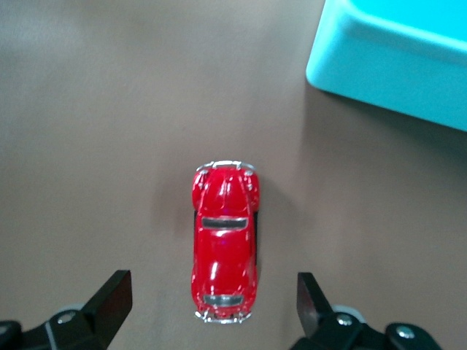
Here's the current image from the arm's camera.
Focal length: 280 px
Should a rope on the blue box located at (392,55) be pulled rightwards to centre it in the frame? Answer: No
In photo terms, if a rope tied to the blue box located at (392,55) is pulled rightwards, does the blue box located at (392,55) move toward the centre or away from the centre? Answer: Away from the centre
